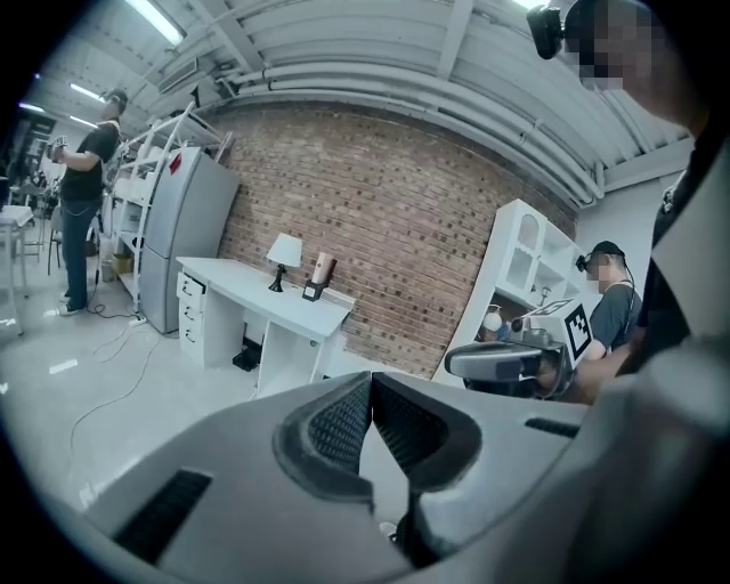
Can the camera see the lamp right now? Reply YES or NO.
YES
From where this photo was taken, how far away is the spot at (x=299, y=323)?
about 75.1 cm
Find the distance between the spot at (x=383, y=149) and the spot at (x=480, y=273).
about 125.2 cm
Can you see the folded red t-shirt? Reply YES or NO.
NO
